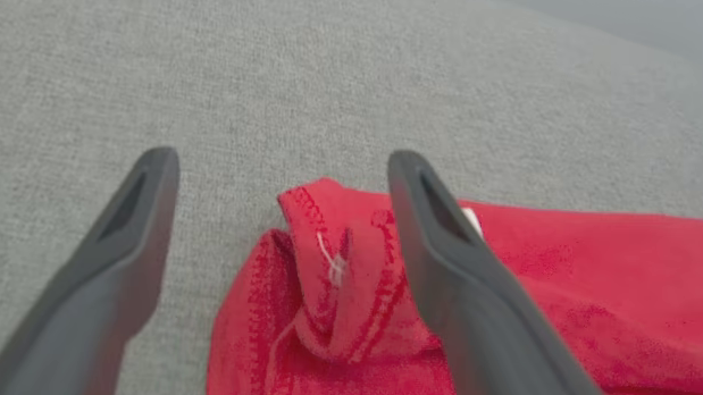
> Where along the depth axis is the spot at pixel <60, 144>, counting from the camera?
17.1 centimetres
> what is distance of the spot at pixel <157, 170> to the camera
8.9 centimetres
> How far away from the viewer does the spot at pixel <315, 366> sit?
15.3 centimetres
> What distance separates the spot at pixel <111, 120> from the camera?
18.4 centimetres
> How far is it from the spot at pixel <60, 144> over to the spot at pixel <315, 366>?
10.5 centimetres
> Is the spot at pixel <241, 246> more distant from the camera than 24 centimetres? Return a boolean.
false
